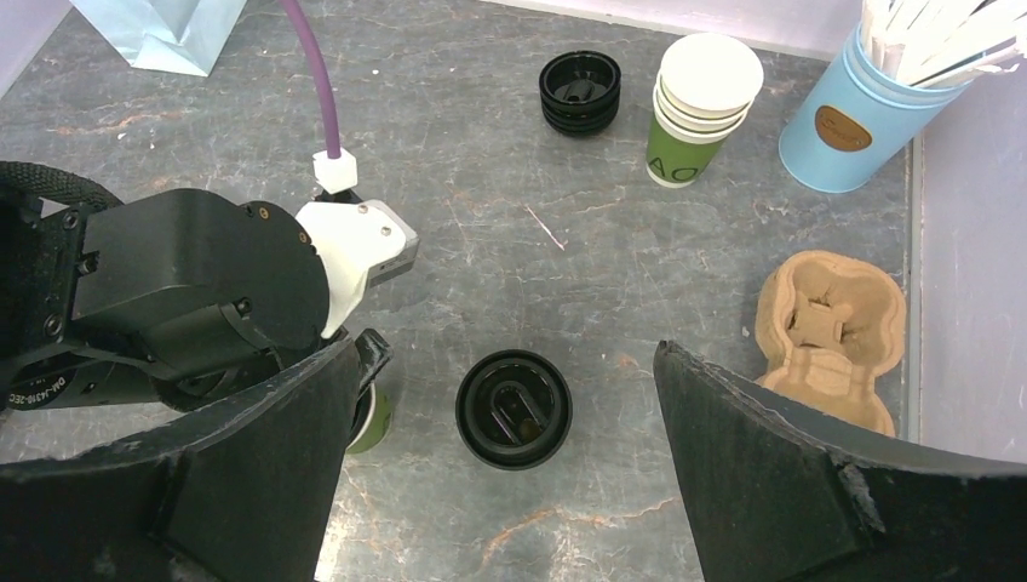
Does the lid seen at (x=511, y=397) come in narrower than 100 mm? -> Yep
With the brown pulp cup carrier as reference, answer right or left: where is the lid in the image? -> left
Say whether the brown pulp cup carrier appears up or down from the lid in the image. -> up
